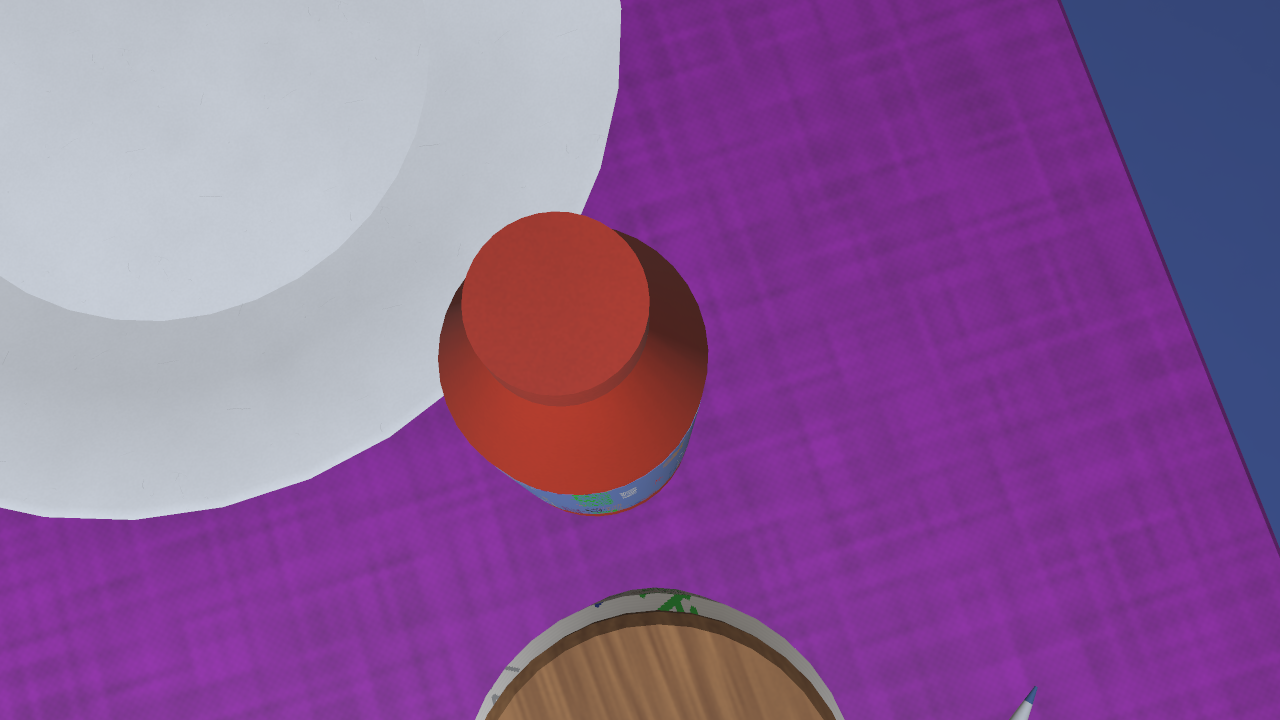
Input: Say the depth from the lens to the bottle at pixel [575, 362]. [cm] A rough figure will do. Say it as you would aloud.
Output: Twenty centimetres
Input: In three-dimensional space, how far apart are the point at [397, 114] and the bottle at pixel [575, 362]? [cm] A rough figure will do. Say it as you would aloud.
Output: Nineteen centimetres
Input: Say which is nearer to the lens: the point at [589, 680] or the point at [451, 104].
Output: The point at [589, 680]
